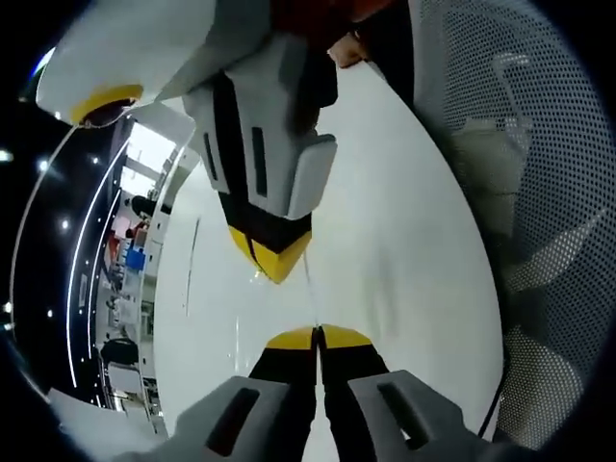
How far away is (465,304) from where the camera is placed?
117 millimetres

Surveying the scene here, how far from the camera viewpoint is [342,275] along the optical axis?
19.6 centimetres

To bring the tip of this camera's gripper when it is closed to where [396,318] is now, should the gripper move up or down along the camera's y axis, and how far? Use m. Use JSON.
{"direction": "down", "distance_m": 0.021}

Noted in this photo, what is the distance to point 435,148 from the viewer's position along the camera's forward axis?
0.553 ft

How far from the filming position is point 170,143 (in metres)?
3.477

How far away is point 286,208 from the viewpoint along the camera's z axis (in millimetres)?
77

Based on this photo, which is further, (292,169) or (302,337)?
(302,337)

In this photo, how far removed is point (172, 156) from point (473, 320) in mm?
5165

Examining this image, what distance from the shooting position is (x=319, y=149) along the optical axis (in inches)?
2.51

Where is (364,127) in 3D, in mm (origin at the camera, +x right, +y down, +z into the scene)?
(69, -140, 241)

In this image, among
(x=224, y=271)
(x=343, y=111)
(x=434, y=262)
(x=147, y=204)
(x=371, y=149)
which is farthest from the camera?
(x=147, y=204)

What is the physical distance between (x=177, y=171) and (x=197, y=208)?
2466mm

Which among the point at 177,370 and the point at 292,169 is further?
the point at 177,370

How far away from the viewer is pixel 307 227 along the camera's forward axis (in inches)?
4.05

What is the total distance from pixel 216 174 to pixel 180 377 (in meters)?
0.638

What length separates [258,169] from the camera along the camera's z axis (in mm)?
72

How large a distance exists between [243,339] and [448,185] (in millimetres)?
320

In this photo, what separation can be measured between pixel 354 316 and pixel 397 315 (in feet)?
0.136

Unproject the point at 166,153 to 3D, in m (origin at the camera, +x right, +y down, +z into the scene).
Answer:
(-3.432, -1.842, 3.582)

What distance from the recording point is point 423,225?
0.525ft

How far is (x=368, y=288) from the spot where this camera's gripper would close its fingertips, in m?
0.073

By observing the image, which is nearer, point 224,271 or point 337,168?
point 337,168

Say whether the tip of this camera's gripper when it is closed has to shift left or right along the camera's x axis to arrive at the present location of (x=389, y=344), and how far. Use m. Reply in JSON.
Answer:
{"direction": "right", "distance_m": 0.067}

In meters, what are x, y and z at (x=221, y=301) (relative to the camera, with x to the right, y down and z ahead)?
(-0.163, 0.124, 0.324)

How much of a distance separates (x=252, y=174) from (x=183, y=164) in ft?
10.024

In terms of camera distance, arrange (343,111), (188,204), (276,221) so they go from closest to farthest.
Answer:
(276,221)
(343,111)
(188,204)

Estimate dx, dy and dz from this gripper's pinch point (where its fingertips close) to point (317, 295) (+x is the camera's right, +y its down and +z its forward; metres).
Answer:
(0.007, 0.016, 0.082)
